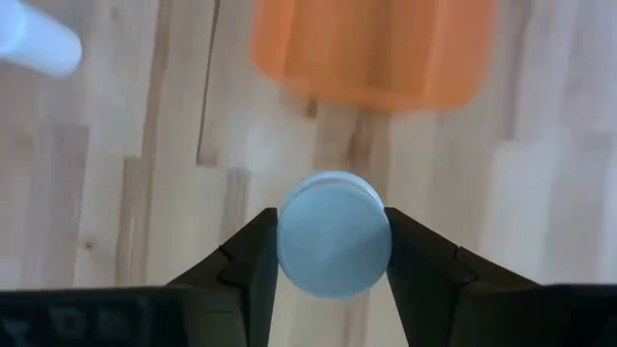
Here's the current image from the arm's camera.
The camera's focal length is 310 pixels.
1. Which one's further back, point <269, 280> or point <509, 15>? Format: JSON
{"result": "point <509, 15>"}
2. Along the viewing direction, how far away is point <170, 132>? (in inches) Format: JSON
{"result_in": 9.7}
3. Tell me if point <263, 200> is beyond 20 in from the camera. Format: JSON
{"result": false}
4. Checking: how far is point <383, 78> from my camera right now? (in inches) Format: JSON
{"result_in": 9.5}
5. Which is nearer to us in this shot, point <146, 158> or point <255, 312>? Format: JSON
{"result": "point <255, 312>"}
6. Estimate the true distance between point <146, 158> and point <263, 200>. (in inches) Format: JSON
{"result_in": 3.9}
